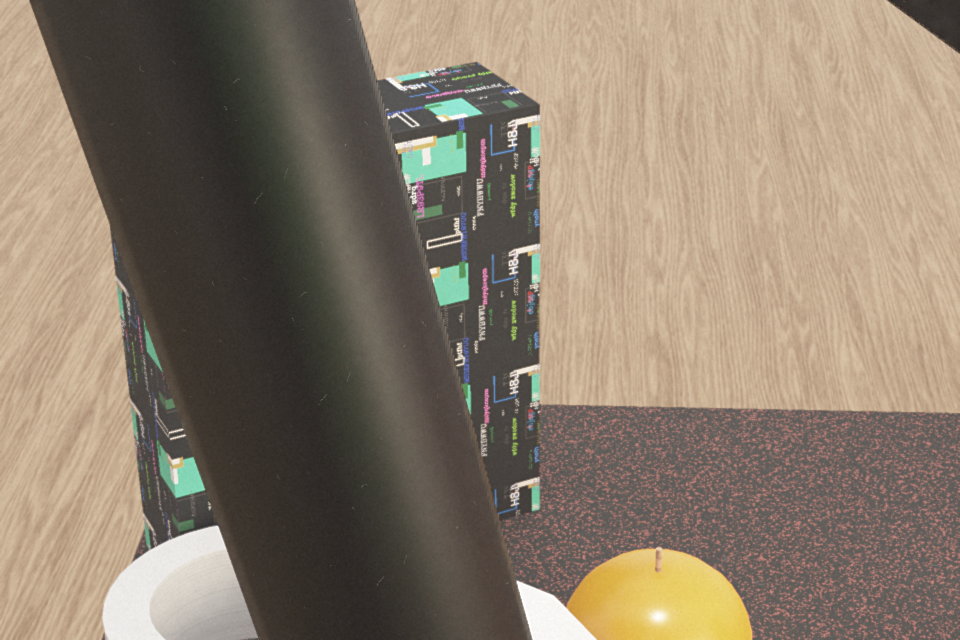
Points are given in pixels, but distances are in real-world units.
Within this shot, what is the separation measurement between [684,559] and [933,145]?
2.24 meters

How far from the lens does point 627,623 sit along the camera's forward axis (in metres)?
0.72

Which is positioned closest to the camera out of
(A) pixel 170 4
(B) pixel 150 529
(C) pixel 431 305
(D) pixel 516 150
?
(A) pixel 170 4

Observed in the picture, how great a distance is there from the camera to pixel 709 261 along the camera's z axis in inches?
99.69

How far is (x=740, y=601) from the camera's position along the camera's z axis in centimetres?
75.2

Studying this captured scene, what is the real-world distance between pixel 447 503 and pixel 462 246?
1.137ft

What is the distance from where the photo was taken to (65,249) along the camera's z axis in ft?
8.51

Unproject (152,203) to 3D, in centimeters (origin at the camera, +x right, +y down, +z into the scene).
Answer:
(-7.5, -2.7, 43.7)

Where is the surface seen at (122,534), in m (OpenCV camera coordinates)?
(-0.373, 0.224, 1.980)

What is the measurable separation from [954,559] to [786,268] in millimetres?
1664

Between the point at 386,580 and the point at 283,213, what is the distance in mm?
104

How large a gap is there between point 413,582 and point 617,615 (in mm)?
258

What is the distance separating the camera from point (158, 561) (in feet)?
2.59

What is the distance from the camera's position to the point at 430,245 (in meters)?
0.81

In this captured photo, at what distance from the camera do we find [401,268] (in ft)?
1.52

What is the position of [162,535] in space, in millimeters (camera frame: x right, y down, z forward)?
(-142, 96, 849)

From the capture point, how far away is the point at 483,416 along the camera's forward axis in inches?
34.14

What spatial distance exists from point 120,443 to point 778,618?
1.42 metres

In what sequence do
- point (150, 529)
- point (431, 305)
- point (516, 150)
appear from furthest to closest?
point (150, 529) → point (516, 150) → point (431, 305)

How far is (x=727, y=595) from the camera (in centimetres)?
74.2

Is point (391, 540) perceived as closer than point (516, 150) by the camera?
Yes

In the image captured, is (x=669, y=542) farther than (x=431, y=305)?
Yes

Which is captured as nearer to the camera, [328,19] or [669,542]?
[328,19]
